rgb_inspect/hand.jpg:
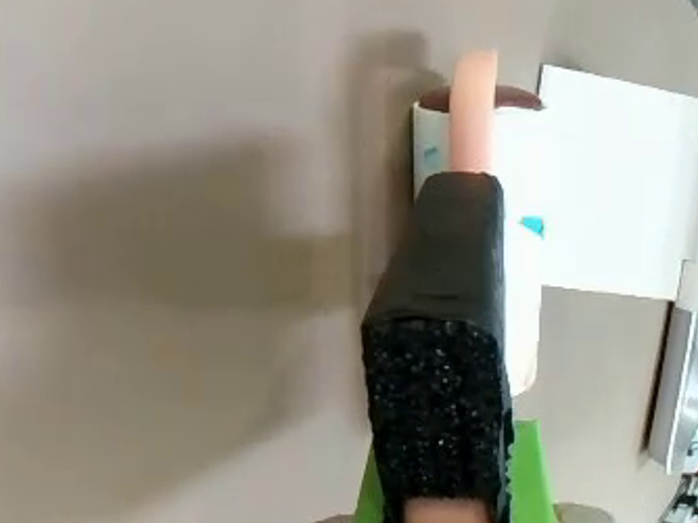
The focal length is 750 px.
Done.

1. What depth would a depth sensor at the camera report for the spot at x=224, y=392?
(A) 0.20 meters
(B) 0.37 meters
A
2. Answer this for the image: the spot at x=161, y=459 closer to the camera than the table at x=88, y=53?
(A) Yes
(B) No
B
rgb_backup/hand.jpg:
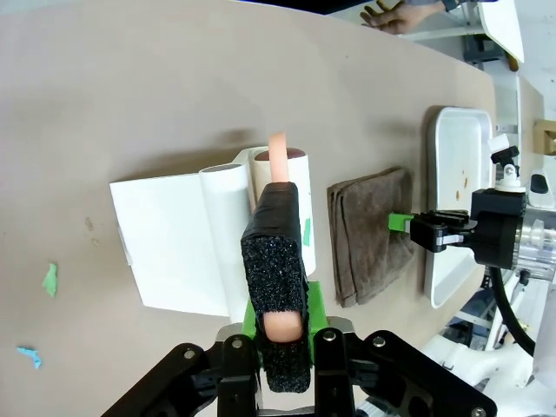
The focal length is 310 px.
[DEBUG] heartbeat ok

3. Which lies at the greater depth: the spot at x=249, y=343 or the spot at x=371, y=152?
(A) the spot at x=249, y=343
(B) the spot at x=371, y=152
B
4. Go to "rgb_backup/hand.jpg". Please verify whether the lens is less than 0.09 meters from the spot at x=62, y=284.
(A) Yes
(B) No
B
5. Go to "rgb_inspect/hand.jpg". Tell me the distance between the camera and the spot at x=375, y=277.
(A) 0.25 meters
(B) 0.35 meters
A
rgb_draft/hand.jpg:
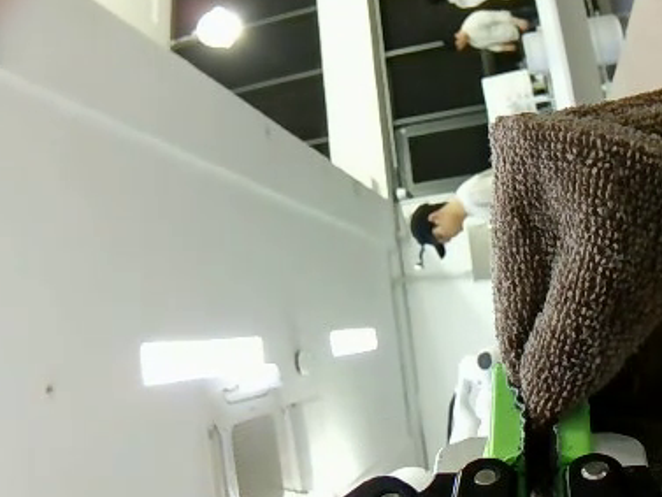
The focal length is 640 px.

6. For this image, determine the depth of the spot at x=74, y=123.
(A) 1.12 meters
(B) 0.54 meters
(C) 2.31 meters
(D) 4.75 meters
C
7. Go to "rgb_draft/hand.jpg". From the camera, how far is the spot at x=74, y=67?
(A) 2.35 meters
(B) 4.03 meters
A
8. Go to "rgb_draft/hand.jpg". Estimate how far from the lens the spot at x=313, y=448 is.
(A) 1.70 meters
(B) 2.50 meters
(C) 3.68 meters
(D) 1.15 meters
C
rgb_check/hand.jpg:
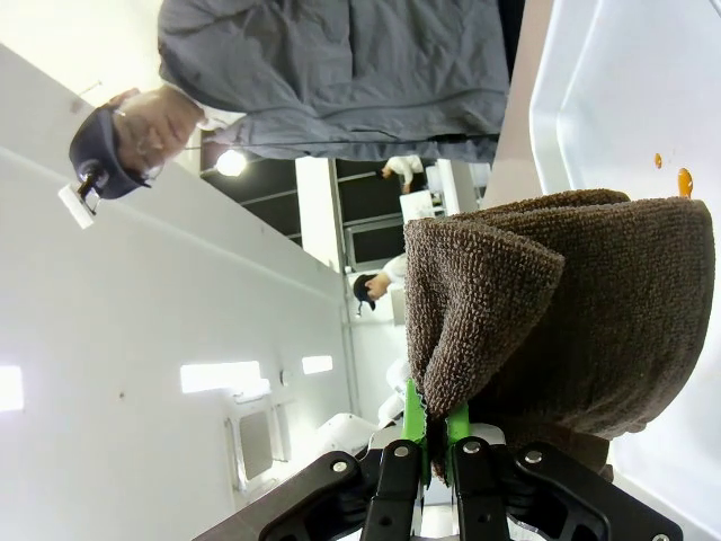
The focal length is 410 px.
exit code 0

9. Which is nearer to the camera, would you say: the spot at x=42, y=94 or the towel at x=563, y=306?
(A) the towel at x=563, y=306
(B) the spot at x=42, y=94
A
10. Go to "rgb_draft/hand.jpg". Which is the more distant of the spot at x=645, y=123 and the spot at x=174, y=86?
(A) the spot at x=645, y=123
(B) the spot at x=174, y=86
B
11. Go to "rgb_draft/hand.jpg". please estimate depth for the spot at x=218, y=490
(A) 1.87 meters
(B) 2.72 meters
B
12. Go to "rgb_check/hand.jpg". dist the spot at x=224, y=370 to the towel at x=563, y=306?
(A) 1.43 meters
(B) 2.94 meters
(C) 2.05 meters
B
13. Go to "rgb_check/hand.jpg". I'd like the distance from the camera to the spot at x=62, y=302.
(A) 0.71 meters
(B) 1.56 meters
B
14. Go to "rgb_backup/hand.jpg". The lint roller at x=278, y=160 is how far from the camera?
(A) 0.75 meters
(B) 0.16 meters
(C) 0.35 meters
B
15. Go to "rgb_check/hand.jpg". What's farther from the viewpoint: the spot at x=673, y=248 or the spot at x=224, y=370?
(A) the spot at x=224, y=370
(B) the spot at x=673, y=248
A
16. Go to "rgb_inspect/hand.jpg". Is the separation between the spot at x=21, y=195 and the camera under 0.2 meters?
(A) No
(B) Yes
B
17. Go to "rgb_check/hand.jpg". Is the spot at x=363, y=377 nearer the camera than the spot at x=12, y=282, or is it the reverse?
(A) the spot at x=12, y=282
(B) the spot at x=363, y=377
A
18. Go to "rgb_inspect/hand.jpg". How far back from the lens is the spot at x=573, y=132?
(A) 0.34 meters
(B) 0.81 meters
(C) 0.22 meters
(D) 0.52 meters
A
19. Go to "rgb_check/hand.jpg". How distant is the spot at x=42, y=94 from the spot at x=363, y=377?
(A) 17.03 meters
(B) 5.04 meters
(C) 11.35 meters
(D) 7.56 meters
B
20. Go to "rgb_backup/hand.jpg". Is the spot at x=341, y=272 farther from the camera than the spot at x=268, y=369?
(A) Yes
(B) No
A
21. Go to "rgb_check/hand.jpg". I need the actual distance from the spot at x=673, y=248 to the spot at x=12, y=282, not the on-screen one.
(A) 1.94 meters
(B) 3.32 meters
A
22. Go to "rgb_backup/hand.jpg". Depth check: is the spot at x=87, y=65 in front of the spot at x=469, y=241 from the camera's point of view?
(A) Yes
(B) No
A
